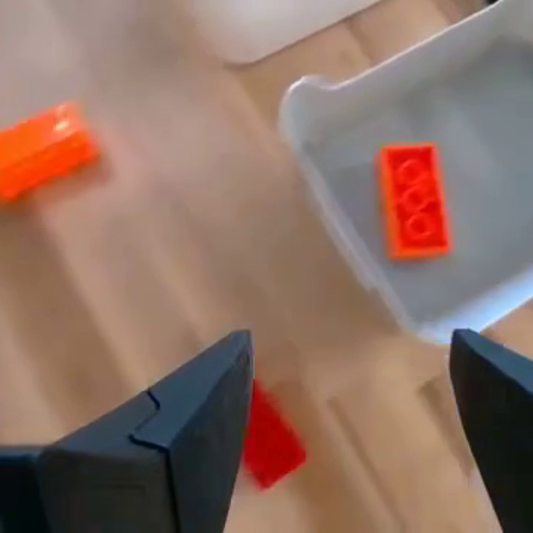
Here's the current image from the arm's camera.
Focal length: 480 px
The real width of the red-orange block located at (412, 182) is roughly 3.6 centimetres.
The red-orange block located at (412, 182) lies at roughly 27.4 centimetres from the camera.
The object referred to as the red-orange block located at (412, 182) is roughly 6.6 centimetres long.
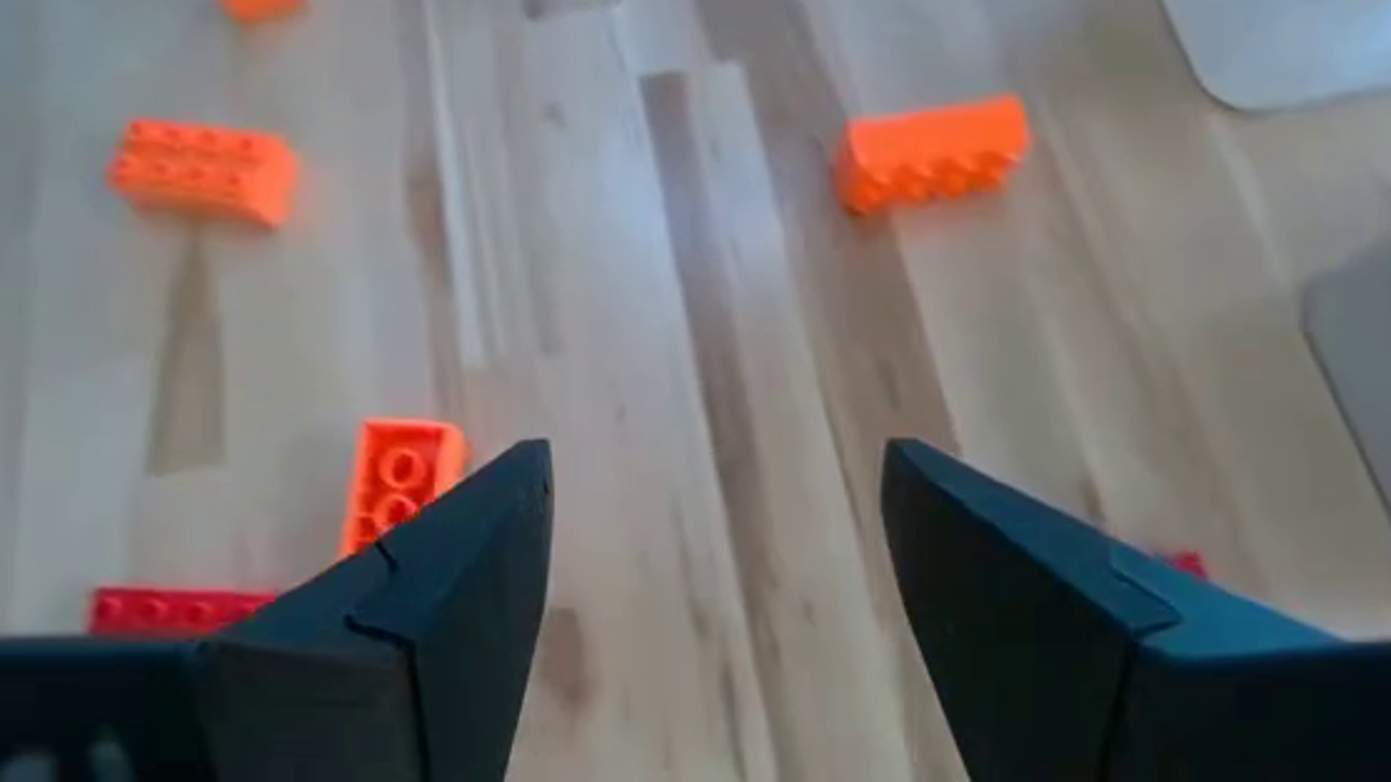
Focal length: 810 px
The real width of the orange-red block located at (942, 153) is roughly 3.3 centimetres.
The red-orange block located at (216, 171) lies at roughly 31.7 centimetres from the camera.
The object referred to as the orange-red block located at (942, 153) is roughly 7.1 centimetres long.
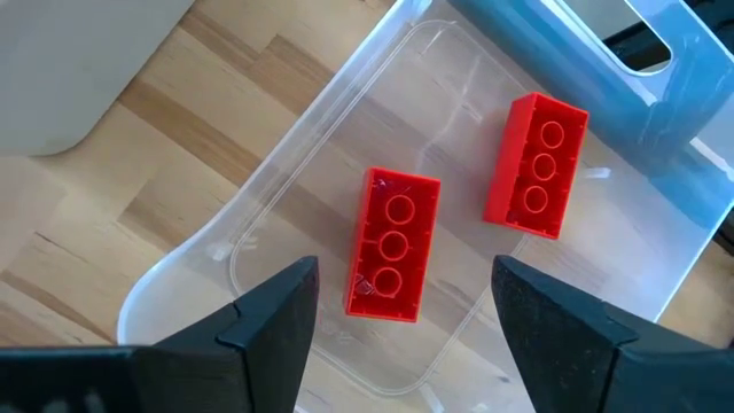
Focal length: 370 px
The red block located at (546, 124) lies at roughly 17.7 centimetres from the camera.
The object referred to as the red block located at (546, 124) is roughly 6.4 centimetres long.
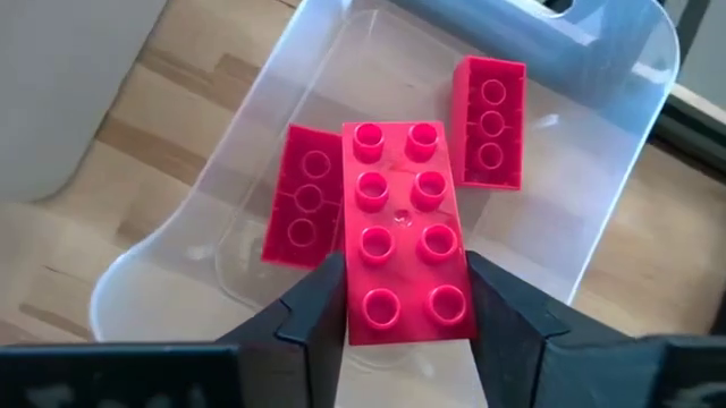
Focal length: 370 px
The orange-red studded block located at (410, 292) lies at roughly 9.0 centimetres from the camera.
